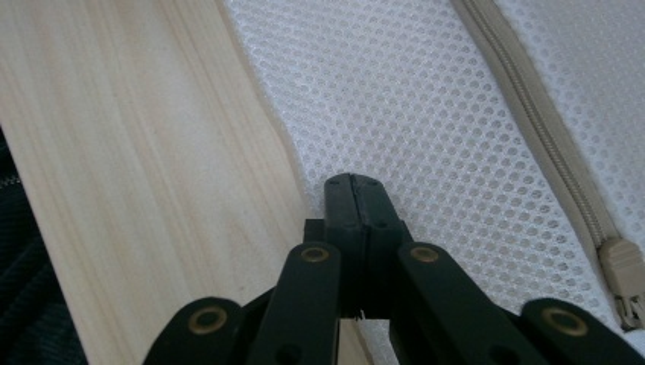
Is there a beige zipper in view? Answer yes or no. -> Yes.
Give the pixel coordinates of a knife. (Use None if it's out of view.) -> None
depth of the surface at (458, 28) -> Roughly 11.8 cm.
